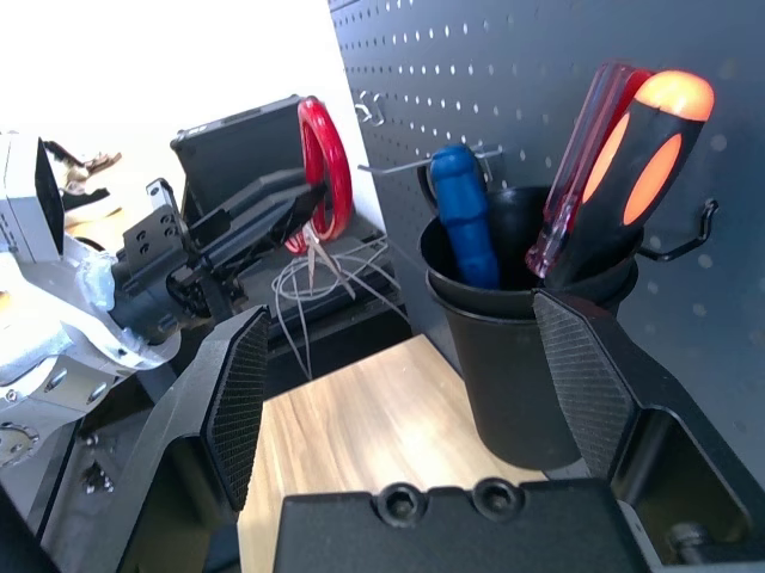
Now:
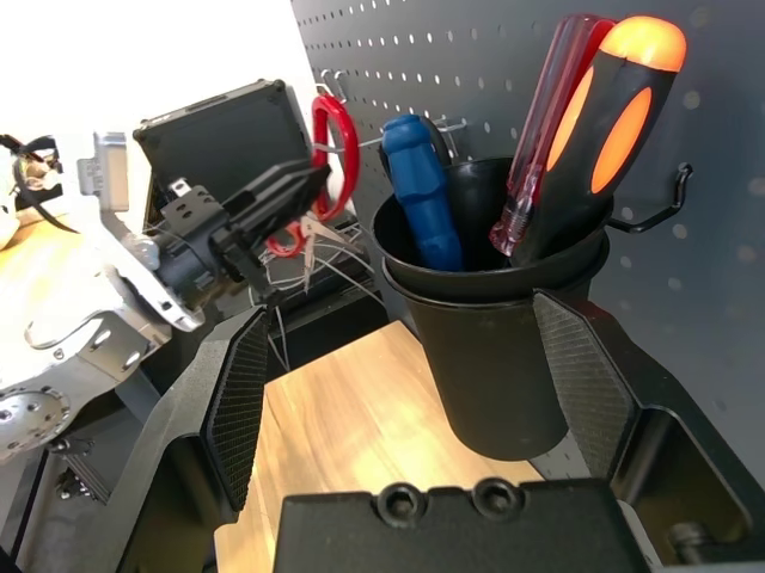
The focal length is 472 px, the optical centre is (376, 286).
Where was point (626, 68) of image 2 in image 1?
[659, 117]
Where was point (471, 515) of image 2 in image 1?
on the gripper
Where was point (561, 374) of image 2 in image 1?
on the gripper
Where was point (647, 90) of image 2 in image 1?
[677, 136]
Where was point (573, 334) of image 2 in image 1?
on the gripper
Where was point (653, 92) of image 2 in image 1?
[683, 138]
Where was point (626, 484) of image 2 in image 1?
on the gripper
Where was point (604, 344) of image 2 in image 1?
on the gripper
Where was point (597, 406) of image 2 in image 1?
on the gripper
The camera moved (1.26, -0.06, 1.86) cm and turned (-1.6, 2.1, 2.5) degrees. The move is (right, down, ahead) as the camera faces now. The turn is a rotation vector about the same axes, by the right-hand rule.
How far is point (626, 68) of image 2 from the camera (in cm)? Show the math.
In image 1: (659, 117)
Lens distortion: small
Corrected for the turn = (659, 117) rotated by (1.6, -2.1, -2.5) degrees = (631, 94)
Parallax in y = 94 - 68 = 26 px
Pixels from centre = 94 - 286 = -192 px
Depth = (focal length * move down - pixels from centre * move ahead) / parallax = (472 * (-0.06) - (-192) * 1.86) / 26 = (-28.32 - (-357.12)) / 26 = 328.8 / 26 = 12.6 cm
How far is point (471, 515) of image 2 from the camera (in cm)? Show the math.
In image 1: it moves with the camera, so can't triangulate
Depth: about 6.5 cm
